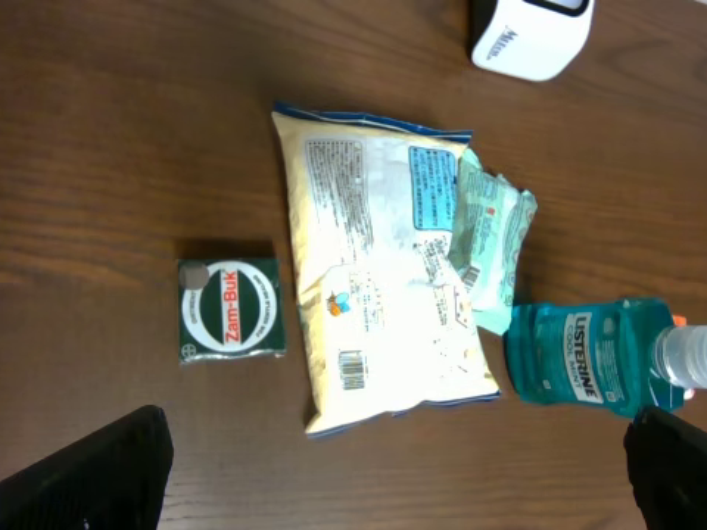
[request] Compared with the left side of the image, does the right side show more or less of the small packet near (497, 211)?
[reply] more
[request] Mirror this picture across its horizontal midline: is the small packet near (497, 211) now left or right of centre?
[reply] right
